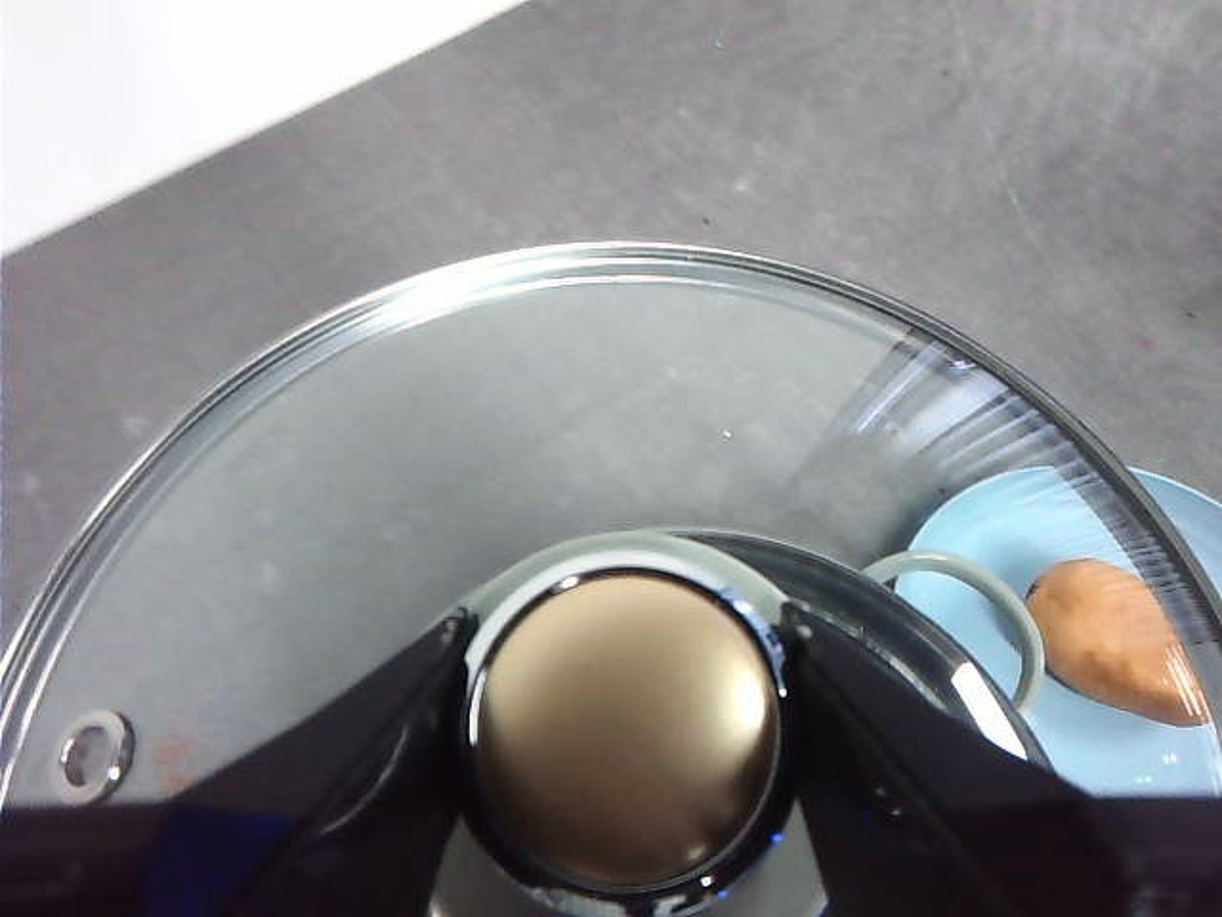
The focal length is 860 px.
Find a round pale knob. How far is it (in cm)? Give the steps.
Position in the image: (631, 717)
Edges: (478, 730), (778, 730)
Size in the image = 778 - 478 = 300 px
Real size ≈ 3.6 cm
Depth = focal length * real size / size in the image = 860 * 3.6 / 300 = 10.3 cm
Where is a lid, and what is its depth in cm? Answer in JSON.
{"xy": [506, 405], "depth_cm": 50.2}
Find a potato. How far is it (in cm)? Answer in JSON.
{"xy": [1114, 648], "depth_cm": 37.6}
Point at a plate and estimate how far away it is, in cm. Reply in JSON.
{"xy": [1020, 524], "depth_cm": 44.5}
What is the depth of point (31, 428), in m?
0.539
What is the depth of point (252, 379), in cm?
18.3
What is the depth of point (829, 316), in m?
0.216
